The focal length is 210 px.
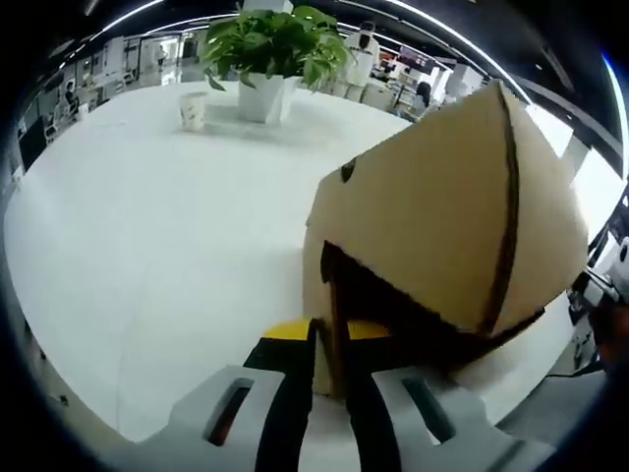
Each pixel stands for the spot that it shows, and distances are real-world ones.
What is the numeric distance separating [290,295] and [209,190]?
18.5 centimetres

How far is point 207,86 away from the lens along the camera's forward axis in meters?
0.706

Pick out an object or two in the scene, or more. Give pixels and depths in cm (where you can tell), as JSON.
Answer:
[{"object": "white table", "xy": [147, 225], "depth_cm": 19.1}, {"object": "shoe box", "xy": [432, 225]}]

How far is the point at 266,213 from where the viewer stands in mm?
254

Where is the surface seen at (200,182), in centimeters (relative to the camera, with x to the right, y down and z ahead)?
(-18.0, -6.7, 26.4)

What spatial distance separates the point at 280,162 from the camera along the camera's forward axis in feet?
1.118

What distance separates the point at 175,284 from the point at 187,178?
0.177m

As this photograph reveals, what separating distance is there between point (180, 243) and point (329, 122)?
517 millimetres

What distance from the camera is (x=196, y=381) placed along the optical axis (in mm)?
111

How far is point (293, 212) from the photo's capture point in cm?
26.6

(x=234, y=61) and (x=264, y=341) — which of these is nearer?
(x=264, y=341)

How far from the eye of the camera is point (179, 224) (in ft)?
0.681

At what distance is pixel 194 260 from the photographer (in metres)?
0.185

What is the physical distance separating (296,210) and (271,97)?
0.314 m

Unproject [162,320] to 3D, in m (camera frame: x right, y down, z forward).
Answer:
(-0.147, 0.084, 0.134)

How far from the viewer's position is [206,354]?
0.427 feet

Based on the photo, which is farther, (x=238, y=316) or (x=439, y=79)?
(x=439, y=79)

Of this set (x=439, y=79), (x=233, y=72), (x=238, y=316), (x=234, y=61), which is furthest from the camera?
(x=439, y=79)
